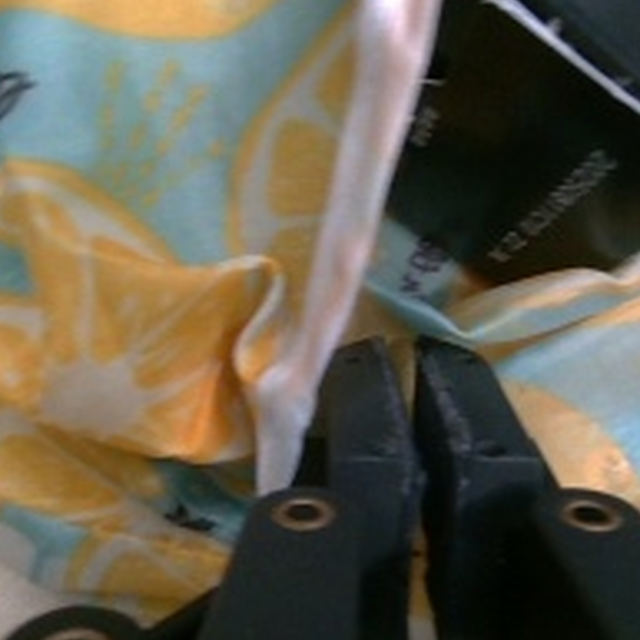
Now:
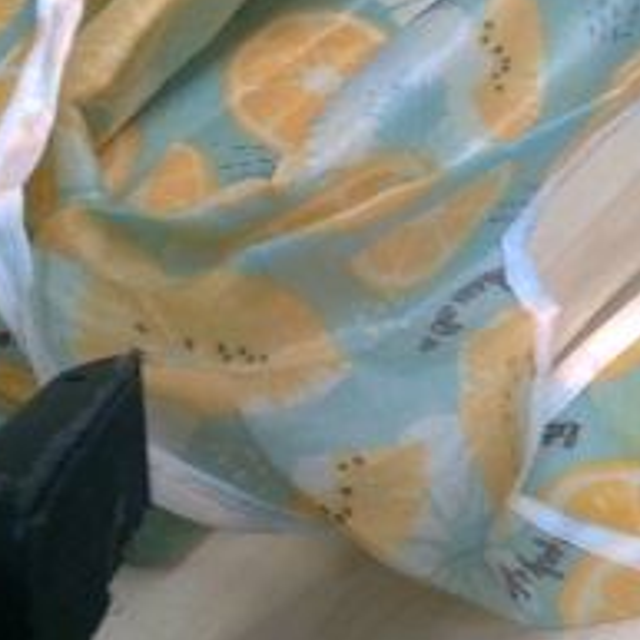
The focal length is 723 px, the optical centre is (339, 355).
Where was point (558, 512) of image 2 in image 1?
out of view
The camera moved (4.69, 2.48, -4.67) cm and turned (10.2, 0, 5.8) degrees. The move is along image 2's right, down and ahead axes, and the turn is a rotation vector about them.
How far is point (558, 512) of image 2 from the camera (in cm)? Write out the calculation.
Same point in image 1: out of view, so can't triangulate
Depth by eye ≈ 14.3 cm
